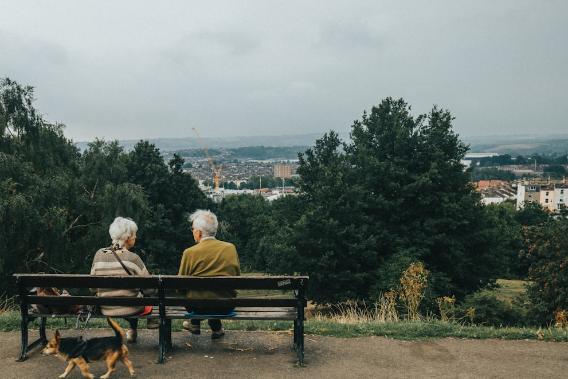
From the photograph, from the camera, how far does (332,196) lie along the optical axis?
26.5 meters

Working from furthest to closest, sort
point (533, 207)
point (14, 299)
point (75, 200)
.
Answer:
point (533, 207) > point (75, 200) > point (14, 299)

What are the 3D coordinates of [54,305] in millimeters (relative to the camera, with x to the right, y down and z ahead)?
(-2440, 1233, 4702)

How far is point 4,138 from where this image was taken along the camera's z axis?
21.7 meters

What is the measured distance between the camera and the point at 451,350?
203 inches

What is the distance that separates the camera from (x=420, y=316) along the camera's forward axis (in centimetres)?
712

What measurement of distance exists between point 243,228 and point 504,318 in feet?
146

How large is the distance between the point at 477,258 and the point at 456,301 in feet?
14.0

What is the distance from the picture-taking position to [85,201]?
75.1 feet

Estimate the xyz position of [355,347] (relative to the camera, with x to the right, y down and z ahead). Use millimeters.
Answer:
(851, 1872, 5246)

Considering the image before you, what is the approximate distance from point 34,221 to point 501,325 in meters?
18.8

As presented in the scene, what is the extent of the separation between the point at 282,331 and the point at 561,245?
41.9ft

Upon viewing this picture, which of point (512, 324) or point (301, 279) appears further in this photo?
point (512, 324)

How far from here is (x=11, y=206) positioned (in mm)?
18040

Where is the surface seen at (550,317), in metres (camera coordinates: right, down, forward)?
(8.42, 4.04, 13.97)

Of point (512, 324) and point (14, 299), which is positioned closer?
point (14, 299)

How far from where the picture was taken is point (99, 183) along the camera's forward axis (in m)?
24.5

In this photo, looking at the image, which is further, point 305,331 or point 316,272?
point 316,272

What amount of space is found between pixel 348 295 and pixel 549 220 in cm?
1025

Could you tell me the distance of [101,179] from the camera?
24.5m

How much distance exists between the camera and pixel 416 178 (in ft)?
84.1

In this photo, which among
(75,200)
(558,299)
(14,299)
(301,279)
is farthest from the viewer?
(75,200)

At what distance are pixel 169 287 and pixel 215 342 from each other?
1.28 metres
